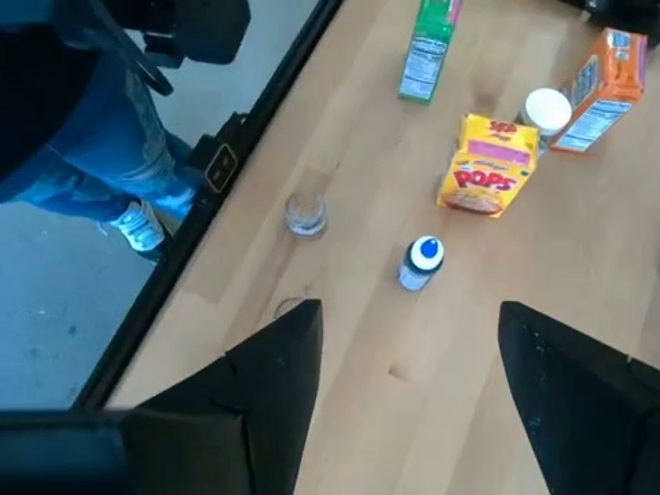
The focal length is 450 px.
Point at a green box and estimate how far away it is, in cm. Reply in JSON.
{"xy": [422, 46], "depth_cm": 45.0}
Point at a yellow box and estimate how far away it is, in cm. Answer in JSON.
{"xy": [492, 165], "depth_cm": 40.5}
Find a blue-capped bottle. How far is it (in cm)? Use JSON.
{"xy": [425, 253], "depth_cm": 38.4}
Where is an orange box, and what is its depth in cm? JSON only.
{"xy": [602, 90], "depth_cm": 42.5}
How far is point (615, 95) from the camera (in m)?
0.425
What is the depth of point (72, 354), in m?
1.209
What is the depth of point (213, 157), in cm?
44.5
